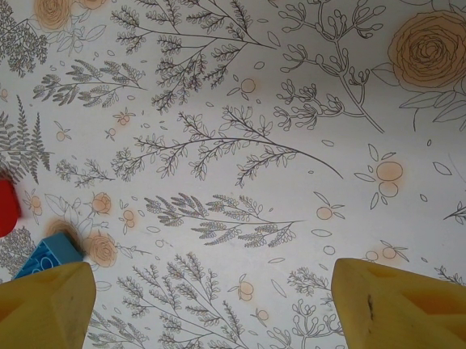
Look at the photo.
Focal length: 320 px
### If this photo were rotated 90 degrees counterclockwise, would the blue brick at column 49, row 253 end up nearer the bottom or top?
1: top
2: bottom
2

### To drag the blue brick at column 49, row 253 away from the centre of the photo, which way should it be pulled, left or right?
1: right
2: left
2

